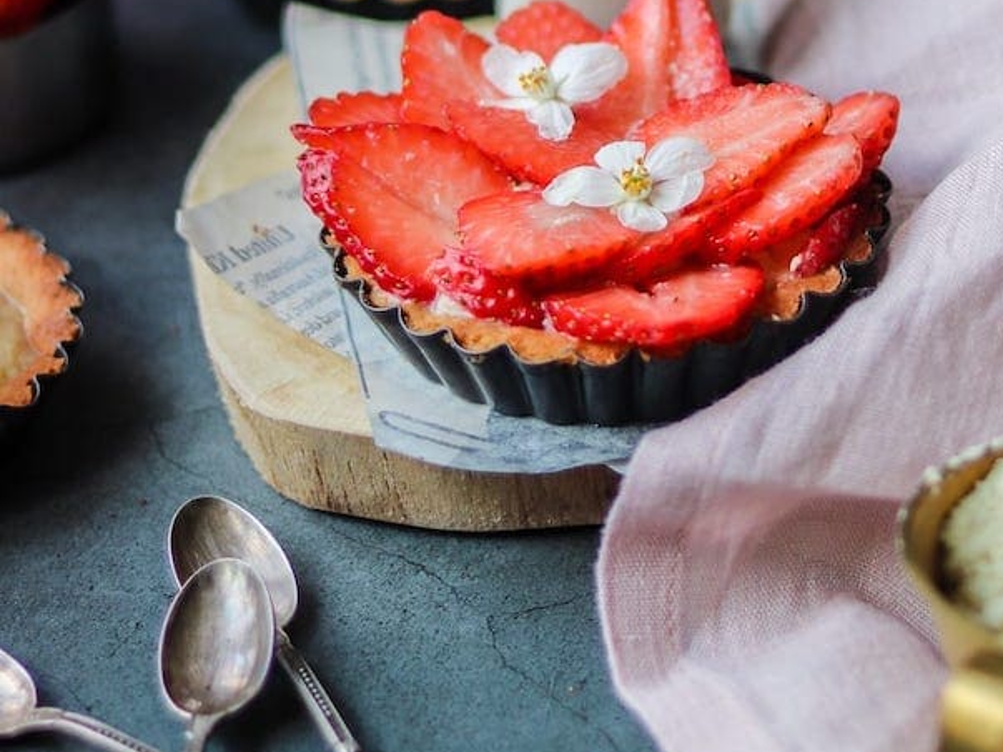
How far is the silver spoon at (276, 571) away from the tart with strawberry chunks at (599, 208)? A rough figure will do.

8 cm

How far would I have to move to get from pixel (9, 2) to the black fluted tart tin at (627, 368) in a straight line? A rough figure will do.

17 cm

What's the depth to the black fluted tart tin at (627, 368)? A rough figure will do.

54 cm

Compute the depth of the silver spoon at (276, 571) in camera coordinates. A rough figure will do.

55 cm

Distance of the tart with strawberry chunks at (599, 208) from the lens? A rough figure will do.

55 cm

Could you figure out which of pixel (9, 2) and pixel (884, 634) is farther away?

pixel (9, 2)

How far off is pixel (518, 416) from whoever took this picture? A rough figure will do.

56 cm

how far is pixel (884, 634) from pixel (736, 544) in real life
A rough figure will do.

3 cm

